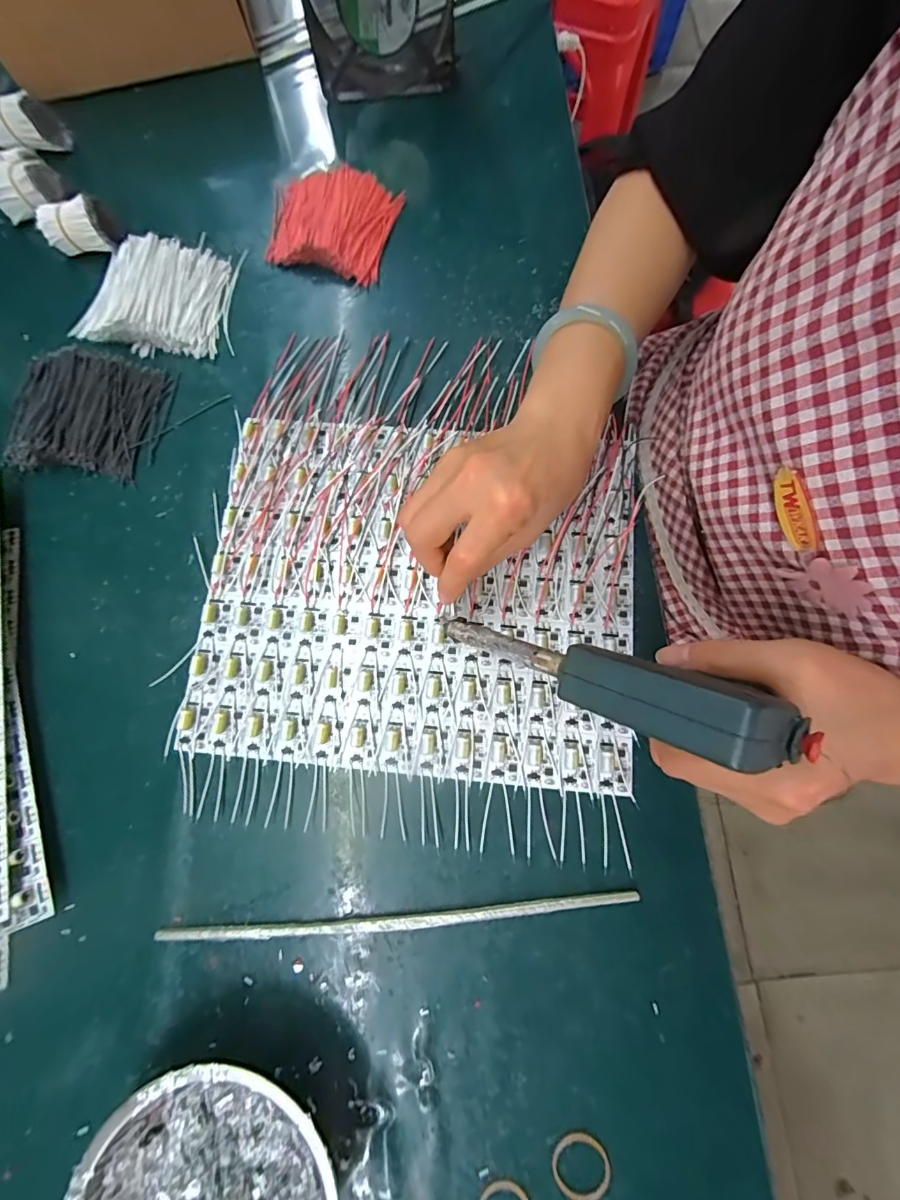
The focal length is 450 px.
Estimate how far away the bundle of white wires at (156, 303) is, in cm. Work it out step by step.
Edge pixels: (80, 318), (230, 348)
Actual size: about 12.3 cm
Size in pixels = sqrt((230 - 80)^2 + (348 - 318)^2) = 153 px
Depth = focal length * actual size / size in pixels = 450 * 12.3 / 153 = 36.2 cm
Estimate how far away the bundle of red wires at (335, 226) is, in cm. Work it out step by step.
Edge pixels: (277, 205), (391, 234)
Actual size: about 9.7 cm
Size in pixels = sqrt((391 - 277)^2 + (234 - 205)^2) = 118 px
Depth = focal length * actual size / size in pixels = 450 * 9.7 / 118 = 37.0 cm
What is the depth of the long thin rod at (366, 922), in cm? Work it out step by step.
Edge pixels: (153, 940), (639, 900)
Actual size: about 28.7 cm
Size in pixels = sqrt((639 - 153)^2 + (940 - 900)^2) = 488 px
Depth = focal length * actual size / size in pixels = 450 * 28.7 / 488 = 26.5 cm
